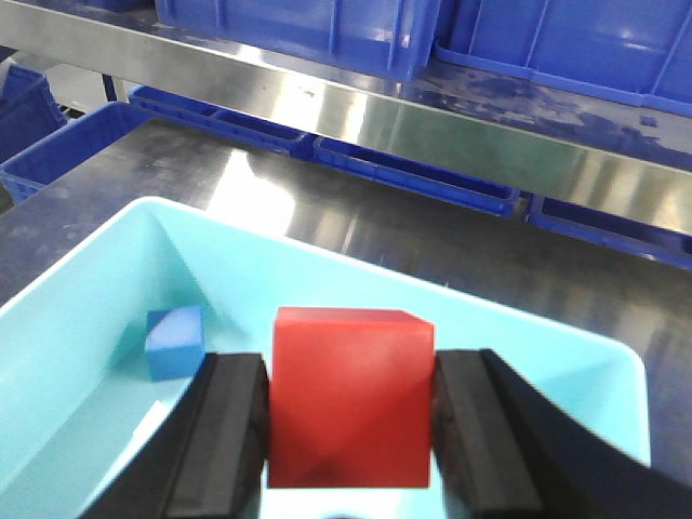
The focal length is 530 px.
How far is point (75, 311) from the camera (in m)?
0.32
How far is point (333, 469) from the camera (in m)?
0.11
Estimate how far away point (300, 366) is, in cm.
10.9
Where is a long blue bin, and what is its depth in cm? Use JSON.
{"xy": [82, 404], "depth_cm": 34.4}
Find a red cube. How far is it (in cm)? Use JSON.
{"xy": [351, 372], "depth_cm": 11.0}
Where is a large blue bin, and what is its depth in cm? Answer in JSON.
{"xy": [371, 37], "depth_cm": 54.8}
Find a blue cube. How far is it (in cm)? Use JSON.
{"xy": [174, 348], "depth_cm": 34.5}
